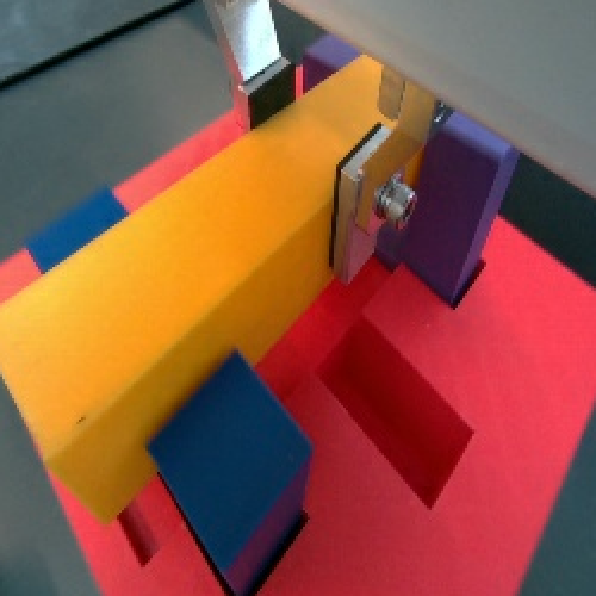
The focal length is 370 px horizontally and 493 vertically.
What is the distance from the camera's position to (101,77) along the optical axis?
1.129ft

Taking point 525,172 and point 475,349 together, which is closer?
point 475,349

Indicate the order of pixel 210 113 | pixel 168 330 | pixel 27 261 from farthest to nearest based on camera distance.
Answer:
pixel 210 113
pixel 27 261
pixel 168 330

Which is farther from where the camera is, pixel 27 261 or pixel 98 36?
pixel 98 36

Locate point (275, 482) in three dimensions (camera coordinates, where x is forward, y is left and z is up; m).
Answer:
(0.089, 0.005, -0.033)

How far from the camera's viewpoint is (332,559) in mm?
131

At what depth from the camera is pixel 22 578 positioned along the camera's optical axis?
0.168 m

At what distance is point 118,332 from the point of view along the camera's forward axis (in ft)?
0.276

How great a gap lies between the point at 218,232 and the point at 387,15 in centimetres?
6.0

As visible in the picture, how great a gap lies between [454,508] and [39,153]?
341mm

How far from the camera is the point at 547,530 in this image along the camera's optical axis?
0.632 ft

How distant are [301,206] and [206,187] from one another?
1.16 inches

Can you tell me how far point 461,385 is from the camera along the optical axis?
0.164m

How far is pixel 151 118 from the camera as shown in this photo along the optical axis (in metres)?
0.320

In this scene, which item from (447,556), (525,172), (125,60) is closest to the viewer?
(447,556)

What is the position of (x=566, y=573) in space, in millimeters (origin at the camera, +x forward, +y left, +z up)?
(185, -131, -101)

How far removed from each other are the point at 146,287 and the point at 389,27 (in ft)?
0.225

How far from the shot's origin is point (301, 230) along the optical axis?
0.354 ft

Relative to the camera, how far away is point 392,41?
0.205 ft

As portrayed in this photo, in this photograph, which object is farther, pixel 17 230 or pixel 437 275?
pixel 17 230

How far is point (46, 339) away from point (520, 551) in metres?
0.160

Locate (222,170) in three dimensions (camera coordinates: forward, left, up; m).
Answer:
(0.117, 0.024, 0.030)

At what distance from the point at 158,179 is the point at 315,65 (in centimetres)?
10.1
